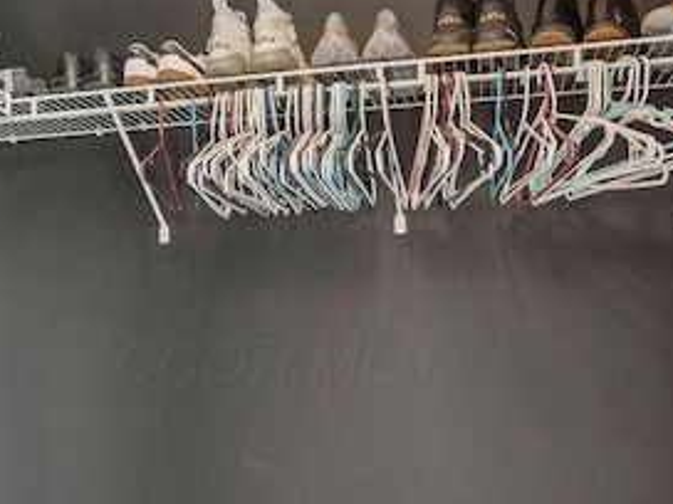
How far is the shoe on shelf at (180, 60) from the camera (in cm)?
181.1
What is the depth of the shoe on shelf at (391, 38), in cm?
174.9
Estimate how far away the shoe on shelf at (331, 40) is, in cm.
175.4
